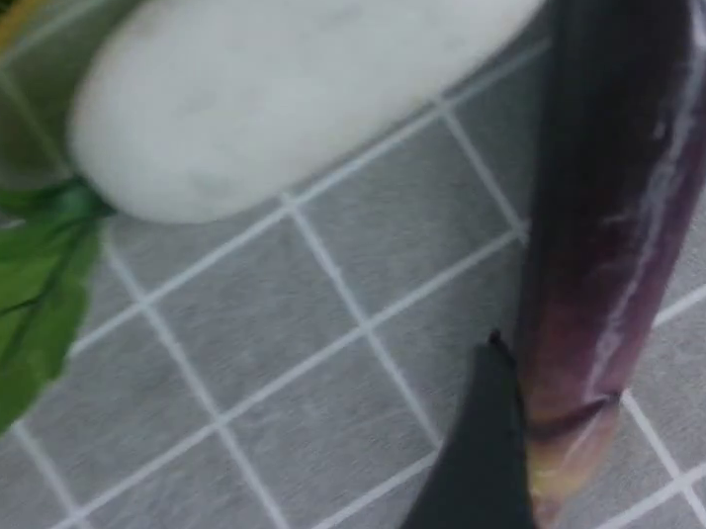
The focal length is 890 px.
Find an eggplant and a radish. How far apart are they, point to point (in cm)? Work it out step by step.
Eggplant: pixel (638, 112), depth ≈ 19.8 cm
Radish: pixel (326, 22), depth ≈ 19.4 cm
Difference across the image ≈ 7.1 cm
Depth difference = 19.8 − 19.4 = 0.4 cm
Straight-line distance = √(difference across the image² + depth difference²) = √(7.1² + 0.4²) = 7.1 cm
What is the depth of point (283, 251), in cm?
24.5
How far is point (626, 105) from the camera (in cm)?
19.8
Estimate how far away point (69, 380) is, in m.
0.253
